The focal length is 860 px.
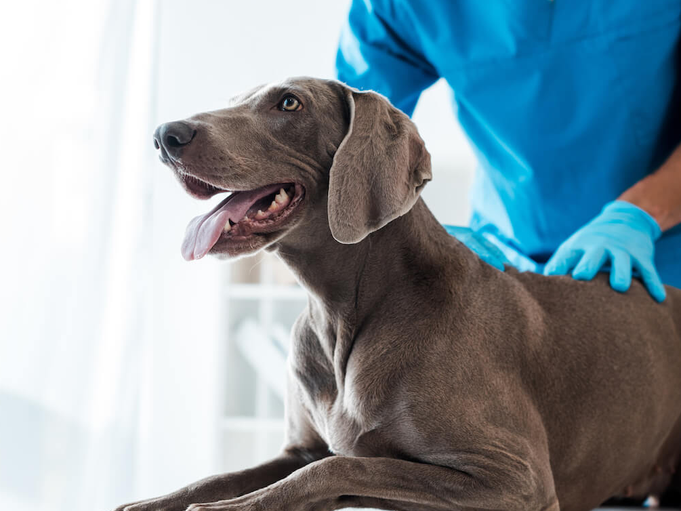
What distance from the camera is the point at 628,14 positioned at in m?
1.59

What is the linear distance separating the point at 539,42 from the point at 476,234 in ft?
1.43

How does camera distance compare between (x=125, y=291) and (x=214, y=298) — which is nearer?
(x=125, y=291)

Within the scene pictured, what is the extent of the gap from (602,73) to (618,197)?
0.24 meters

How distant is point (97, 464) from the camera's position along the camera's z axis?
3.04 m

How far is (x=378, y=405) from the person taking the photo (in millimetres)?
1037

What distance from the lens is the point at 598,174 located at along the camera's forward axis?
5.57 ft

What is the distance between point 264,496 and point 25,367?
5.40 ft

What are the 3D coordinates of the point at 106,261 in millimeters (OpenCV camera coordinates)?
(-772, 19, 2912)

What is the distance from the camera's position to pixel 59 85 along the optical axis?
8.21 feet

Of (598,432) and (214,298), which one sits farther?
(214,298)

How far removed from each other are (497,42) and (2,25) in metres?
1.23

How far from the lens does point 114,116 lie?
289 cm

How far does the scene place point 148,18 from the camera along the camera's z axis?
3.31 meters

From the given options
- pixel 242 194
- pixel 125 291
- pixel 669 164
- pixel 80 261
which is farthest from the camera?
pixel 125 291

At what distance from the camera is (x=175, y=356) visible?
4.28 meters

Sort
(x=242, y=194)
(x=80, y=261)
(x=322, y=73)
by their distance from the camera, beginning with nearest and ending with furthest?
(x=242, y=194), (x=80, y=261), (x=322, y=73)

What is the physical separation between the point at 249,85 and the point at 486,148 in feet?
8.44

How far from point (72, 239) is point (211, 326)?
1.61m

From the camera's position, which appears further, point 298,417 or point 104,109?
point 104,109

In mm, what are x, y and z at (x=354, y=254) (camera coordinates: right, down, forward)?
(19, -1, 1132)

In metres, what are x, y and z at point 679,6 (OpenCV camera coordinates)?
(0.65, -0.48, 1.59)

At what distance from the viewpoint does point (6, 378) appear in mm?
2253
